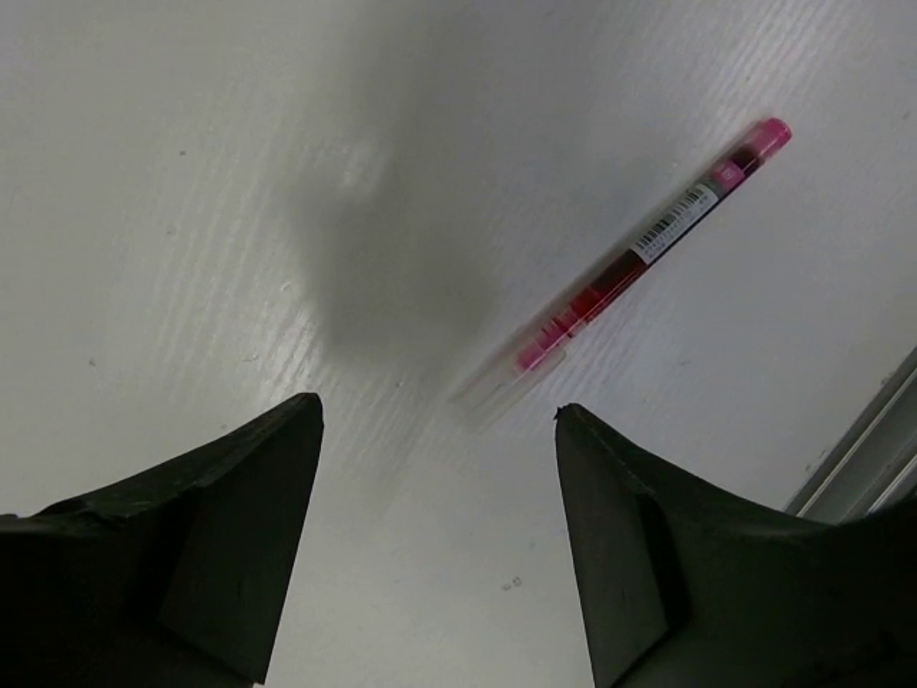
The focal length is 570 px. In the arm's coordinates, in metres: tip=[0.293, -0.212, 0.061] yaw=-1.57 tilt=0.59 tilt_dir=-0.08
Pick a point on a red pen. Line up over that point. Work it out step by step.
Red pen: pixel (652, 244)
Spot straight below the gripper: (433, 356)
Offset right in the image ≈ 0.072 m
Offset up in the image ≈ 0.039 m
Image right, in the arm's axes = (cos(yaw), sin(yaw)) = (cos(-1.57), sin(-1.57)) = (0.001, -1.000)
Image up, in the arm's axes = (-sin(yaw), cos(yaw)) = (1.000, 0.001)
Move = offset right · image right + offset up · image up = 0.072 · (0.001, -1.000) + 0.039 · (1.000, 0.001) = (0.039, -0.072) m
Target = tip + move = (0.293, -0.212) + (0.039, -0.072) = (0.332, -0.284) m
Length of the move = √(0.039² + (-0.072)²) = 0.082 m
Already lined up (within 0.02 m)? 0.082 ≥ 0.02, so no
